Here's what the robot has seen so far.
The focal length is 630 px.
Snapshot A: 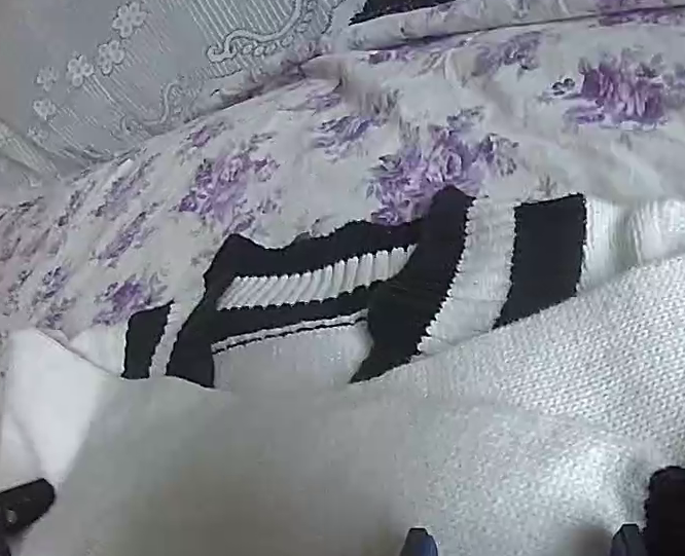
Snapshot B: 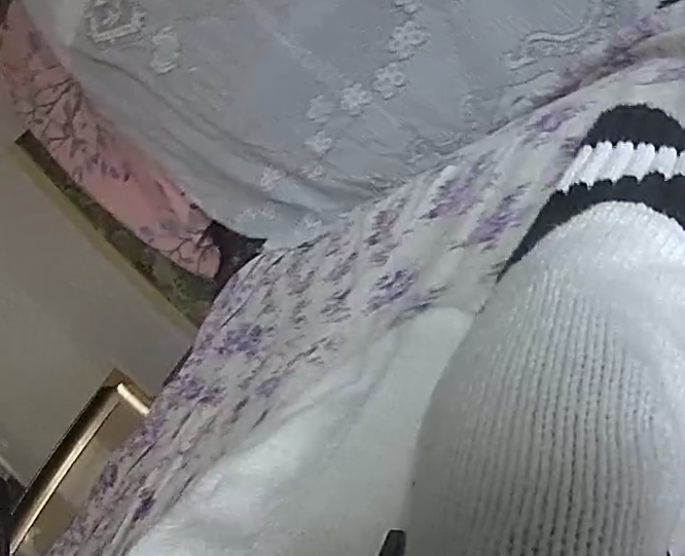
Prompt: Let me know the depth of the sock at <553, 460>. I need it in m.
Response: roughly 0.087 m

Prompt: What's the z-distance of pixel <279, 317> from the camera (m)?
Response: roughly 0.762 m

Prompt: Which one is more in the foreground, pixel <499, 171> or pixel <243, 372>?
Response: pixel <499, 171>

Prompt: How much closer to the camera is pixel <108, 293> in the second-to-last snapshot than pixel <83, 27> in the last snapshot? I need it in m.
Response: 0.552 m

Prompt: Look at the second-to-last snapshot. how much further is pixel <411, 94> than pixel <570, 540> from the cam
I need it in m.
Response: roughly 0.219 m

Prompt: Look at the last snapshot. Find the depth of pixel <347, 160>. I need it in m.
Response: roughly 0.805 m

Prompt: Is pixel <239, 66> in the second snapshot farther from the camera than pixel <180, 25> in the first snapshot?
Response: yes

